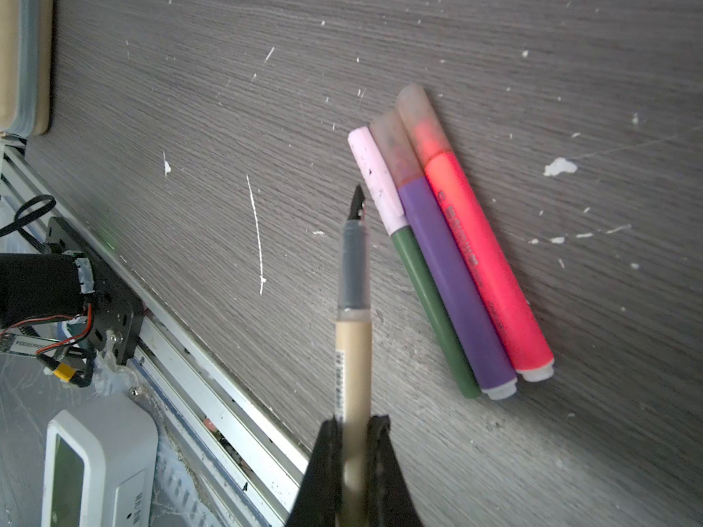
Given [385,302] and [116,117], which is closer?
[385,302]

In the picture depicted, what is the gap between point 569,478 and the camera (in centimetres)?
12.2

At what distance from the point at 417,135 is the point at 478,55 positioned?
0.145 ft

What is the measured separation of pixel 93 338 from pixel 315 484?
339 mm

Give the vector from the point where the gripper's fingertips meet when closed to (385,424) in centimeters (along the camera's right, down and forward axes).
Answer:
(1.1, -0.6, -0.5)

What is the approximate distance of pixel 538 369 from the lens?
117mm

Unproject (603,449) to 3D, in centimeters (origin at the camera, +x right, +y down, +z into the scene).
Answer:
(10.1, 7.0, 11.7)

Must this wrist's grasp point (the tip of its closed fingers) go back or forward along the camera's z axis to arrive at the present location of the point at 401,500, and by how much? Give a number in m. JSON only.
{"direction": "back", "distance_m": 0.031}

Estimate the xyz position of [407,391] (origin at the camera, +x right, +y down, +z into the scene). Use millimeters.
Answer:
(30, 64, 156)

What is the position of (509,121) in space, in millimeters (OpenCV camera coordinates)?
(71, -60, 133)

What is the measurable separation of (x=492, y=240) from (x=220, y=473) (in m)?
0.241

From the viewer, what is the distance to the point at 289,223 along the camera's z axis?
7.56 inches

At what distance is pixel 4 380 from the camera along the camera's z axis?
442mm

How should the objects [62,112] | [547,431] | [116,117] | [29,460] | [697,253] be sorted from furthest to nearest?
[29,460], [62,112], [116,117], [547,431], [697,253]

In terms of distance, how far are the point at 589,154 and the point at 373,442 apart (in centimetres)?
13.1

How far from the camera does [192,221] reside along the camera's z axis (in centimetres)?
23.9

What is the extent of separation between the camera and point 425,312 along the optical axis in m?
0.152

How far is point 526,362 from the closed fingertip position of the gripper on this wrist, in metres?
0.077

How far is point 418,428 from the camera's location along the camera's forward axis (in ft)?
0.502

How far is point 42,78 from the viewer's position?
13.67 inches

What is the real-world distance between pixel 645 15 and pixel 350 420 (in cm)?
17.1

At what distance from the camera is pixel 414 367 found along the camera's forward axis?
154mm

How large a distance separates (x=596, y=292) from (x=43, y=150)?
577 mm

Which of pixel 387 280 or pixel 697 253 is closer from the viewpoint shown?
pixel 697 253

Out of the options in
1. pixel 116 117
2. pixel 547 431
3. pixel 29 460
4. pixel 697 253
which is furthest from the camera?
pixel 29 460

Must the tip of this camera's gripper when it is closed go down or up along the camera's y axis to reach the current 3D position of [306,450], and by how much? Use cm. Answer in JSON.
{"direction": "down", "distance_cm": 6.1}
